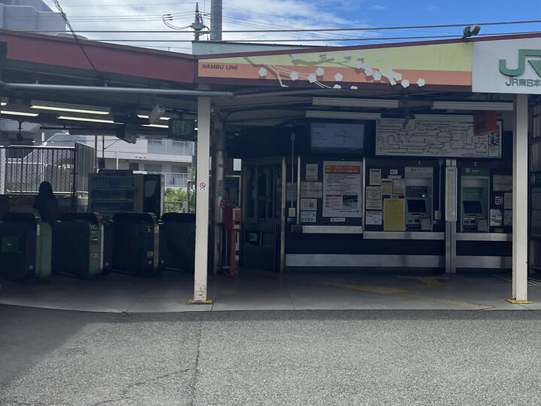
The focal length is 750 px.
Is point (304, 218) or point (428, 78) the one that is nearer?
point (428, 78)

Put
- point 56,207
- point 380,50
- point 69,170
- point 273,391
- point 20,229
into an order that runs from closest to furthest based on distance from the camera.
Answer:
point 273,391 < point 380,50 < point 20,229 < point 56,207 < point 69,170

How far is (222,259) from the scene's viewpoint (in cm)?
1513

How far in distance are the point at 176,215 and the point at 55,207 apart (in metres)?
2.87

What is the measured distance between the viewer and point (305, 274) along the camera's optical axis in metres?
14.8

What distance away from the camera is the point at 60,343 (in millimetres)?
8673

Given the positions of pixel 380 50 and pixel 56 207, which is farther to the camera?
pixel 56 207

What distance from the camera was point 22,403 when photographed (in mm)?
6382

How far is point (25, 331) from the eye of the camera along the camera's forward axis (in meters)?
9.34

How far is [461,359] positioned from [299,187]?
24.3ft

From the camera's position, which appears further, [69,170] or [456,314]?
[69,170]

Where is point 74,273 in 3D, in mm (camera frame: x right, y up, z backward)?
(-3560, -1284, -14219)

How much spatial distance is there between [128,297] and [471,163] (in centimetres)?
715

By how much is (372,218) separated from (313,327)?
5666mm

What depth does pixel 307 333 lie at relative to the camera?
9105 millimetres

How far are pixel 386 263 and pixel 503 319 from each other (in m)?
5.03

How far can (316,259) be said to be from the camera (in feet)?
48.8

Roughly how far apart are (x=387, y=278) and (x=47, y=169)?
33.1 ft

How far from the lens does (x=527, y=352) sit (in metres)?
7.96

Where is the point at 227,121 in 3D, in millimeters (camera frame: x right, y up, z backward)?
(-838, 1624, -15084)

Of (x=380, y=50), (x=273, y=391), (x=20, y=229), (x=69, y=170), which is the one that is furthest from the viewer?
(x=69, y=170)

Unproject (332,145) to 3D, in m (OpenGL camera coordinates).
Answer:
(1.22, 1.14, -14.67)

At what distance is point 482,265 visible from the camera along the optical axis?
49.4 ft
